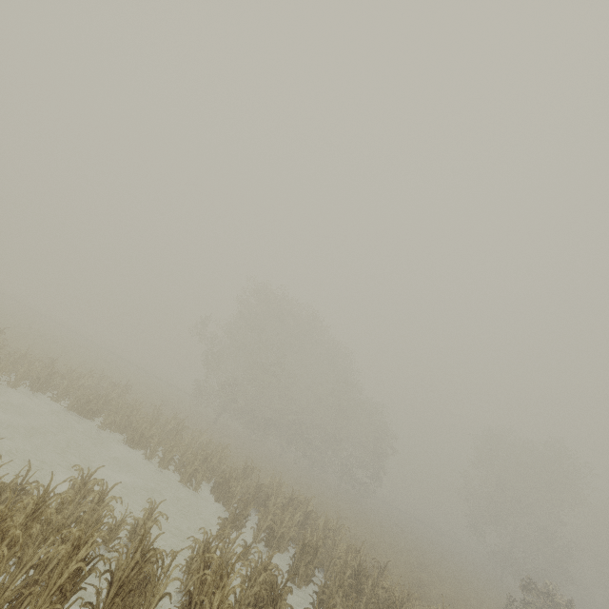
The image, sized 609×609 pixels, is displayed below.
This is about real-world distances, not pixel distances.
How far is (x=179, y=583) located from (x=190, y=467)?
21.9 feet

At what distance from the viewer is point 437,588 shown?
60.9 feet

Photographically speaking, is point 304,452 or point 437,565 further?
point 304,452

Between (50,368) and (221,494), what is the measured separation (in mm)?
11240

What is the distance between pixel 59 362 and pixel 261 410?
71.1 feet

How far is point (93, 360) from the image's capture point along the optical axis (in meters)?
31.6

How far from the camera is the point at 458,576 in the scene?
2686 cm

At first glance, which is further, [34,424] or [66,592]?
[34,424]

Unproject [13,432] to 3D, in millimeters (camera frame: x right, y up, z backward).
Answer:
(-11516, -5070, -12062)

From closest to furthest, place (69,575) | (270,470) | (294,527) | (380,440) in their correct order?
1. (69,575)
2. (294,527)
3. (270,470)
4. (380,440)

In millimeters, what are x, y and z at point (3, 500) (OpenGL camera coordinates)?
(-6626, -4323, -6699)

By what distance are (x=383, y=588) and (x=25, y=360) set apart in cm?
1982

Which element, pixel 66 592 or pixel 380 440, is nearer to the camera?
pixel 66 592

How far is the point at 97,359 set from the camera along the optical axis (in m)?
34.0

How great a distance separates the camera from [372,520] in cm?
3014

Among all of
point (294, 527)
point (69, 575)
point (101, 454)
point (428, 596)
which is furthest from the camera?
point (428, 596)

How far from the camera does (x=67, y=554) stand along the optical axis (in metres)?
4.86

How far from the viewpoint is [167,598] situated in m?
8.18

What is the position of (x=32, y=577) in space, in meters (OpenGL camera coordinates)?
(-4.68, -4.70, -5.25)

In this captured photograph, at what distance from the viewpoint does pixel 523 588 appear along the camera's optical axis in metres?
16.9
